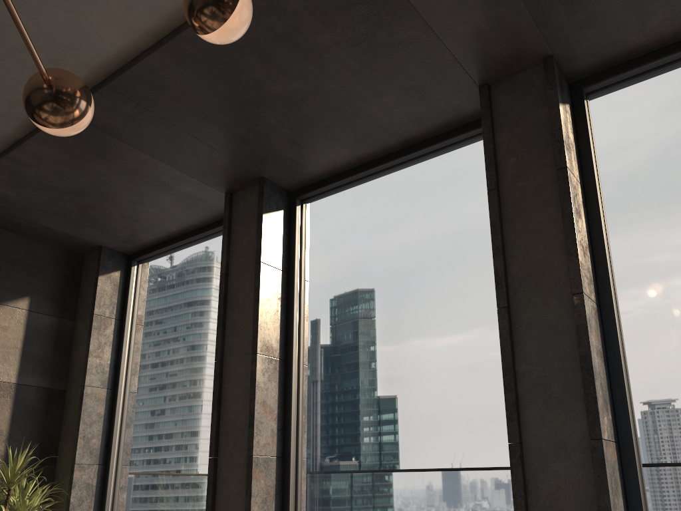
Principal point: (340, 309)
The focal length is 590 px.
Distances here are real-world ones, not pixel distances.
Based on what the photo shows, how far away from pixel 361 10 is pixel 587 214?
4.58ft

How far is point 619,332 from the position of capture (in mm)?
2614

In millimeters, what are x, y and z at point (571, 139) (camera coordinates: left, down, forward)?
(-1106, -813, 2812)

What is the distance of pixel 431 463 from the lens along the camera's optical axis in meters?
3.02

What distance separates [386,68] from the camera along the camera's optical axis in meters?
2.91

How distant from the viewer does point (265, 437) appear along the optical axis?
3495mm

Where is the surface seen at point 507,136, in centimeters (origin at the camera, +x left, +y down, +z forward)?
(-82, -85, 289)

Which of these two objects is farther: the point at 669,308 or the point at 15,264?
the point at 15,264

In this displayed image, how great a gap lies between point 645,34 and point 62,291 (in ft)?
15.0

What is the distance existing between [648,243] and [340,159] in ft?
6.13

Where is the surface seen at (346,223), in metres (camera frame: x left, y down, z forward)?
(-0.04, -0.55, 3.77)

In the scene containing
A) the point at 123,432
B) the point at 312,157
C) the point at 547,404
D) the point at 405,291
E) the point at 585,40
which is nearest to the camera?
the point at 547,404

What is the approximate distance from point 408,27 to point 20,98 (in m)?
2.12

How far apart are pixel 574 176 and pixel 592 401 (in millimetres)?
1051

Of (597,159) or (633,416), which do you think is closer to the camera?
(633,416)

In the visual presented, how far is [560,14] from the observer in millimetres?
2576

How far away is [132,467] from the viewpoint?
4530mm

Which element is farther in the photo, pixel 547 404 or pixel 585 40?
pixel 585 40

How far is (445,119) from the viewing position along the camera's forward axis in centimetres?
331

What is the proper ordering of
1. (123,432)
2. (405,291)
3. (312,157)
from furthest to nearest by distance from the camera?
(123,432) > (312,157) > (405,291)

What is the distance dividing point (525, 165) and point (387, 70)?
0.83 m

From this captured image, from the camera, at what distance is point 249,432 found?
11.3 feet

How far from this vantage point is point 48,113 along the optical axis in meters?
1.66
